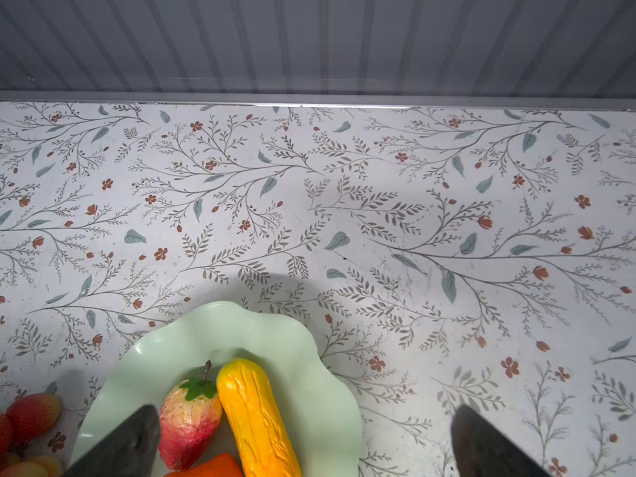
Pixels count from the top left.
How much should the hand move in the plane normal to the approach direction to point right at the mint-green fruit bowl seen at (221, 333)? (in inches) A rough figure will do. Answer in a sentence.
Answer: It's 3 inches left and 4 inches down in the gripper's frame.
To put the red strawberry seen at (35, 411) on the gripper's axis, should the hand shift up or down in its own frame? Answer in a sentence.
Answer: For pointing at the red strawberry seen at (35, 411), the required vertical shift in the gripper's own frame is down.
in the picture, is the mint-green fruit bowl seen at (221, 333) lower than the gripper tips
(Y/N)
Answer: N.
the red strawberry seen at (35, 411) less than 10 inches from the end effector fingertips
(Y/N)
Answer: N
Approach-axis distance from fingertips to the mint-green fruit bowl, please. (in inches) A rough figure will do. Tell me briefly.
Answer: 6 inches forward.
